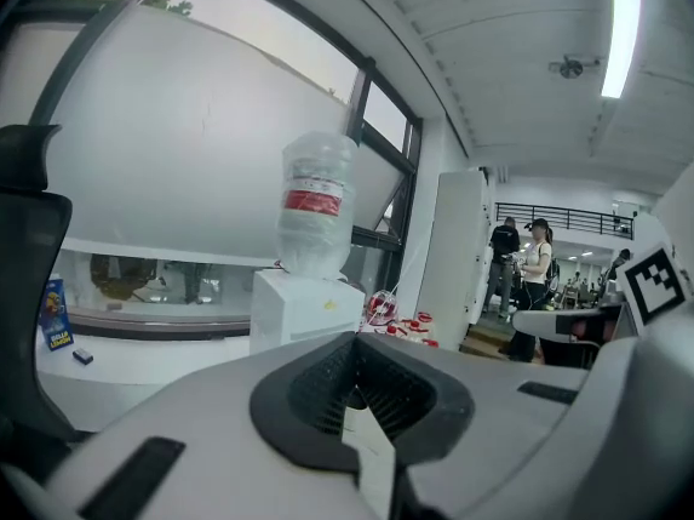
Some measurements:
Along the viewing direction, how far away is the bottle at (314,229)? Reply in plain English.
The estimated depth of the bottle at (314,229) from the camera is 49.9 centimetres.
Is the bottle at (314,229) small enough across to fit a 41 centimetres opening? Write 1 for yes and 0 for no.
1
